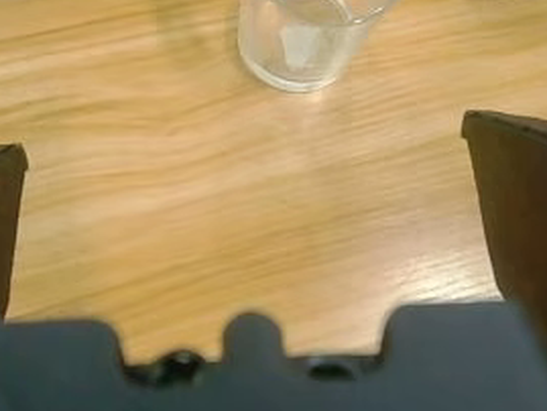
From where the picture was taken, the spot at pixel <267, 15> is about 270 mm away.
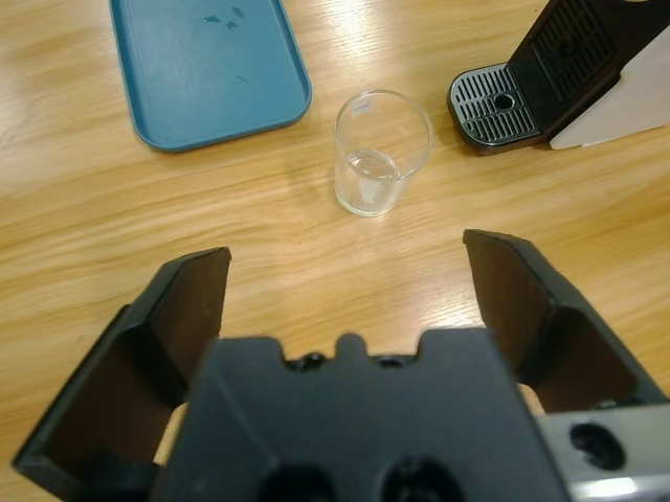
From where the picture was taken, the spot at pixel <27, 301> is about 261 mm away.
